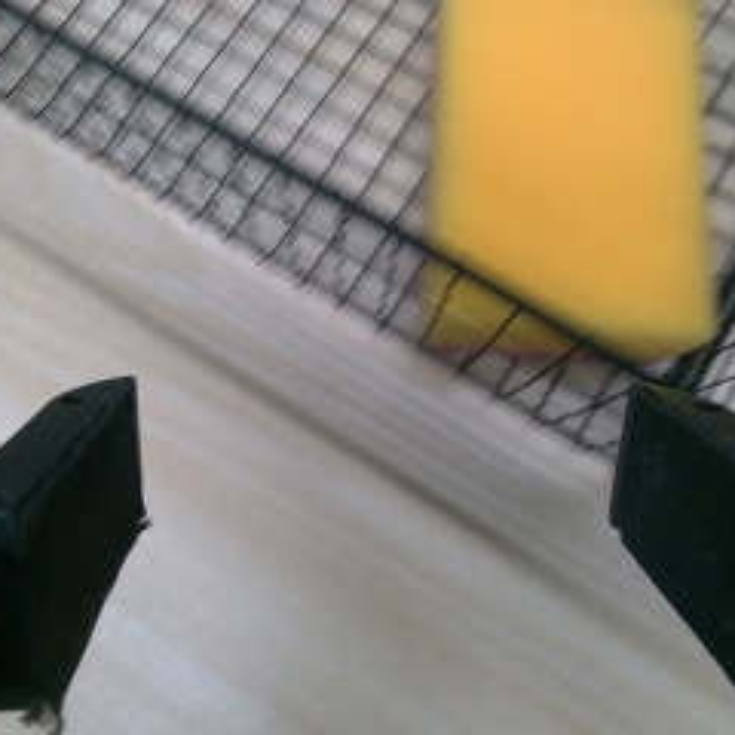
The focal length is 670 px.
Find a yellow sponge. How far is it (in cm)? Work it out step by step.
Position in the image: (568, 206)
Edges: (436, 180), (699, 180)
Span in pixels = 699 - 436 = 263 px
Physical span ≈ 6.7 cm
Distance = focal length · physical span / span in pixels = 670 · 6.7 / 263 = 17.1 cm
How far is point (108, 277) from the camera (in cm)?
20.4
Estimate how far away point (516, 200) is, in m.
0.169
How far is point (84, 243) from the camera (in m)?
0.207
